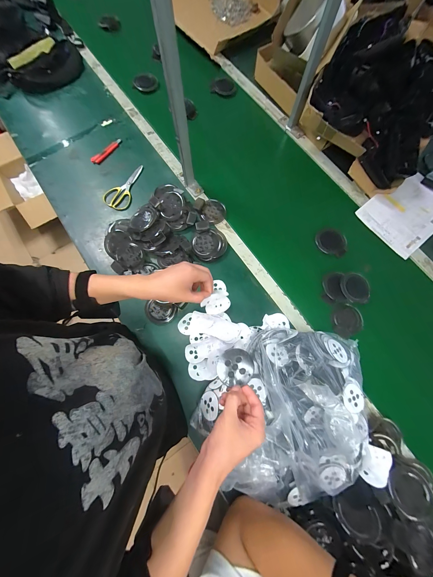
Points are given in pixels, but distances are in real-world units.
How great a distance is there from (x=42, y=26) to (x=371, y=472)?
1794mm

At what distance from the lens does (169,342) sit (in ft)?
1.903

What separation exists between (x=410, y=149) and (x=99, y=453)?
99.0cm

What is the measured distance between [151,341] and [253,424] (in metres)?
0.378

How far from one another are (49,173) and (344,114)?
3.128ft

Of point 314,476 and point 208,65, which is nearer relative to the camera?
point 314,476

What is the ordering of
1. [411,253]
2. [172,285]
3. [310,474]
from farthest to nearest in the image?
1. [411,253]
2. [310,474]
3. [172,285]

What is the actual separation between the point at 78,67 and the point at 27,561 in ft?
4.244

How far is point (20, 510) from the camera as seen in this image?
18.6cm

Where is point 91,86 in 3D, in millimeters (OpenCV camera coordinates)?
(-478, -772, 783)

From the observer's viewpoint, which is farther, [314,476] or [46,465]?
[314,476]

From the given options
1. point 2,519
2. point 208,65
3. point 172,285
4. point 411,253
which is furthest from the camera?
point 208,65

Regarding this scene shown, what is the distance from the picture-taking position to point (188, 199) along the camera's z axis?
2.200ft

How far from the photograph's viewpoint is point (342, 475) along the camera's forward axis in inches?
18.28

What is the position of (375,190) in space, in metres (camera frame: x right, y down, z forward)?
(0.527, -0.324, 0.679)

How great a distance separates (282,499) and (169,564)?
354 millimetres

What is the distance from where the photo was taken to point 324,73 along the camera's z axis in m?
0.657

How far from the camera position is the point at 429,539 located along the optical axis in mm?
433

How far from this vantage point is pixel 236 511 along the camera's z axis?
44.3cm

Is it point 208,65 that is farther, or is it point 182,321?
point 208,65

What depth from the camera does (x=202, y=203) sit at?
0.671 meters

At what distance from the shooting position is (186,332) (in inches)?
22.83

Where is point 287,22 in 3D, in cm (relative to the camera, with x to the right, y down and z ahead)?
(23.5, -88.1, 67.9)
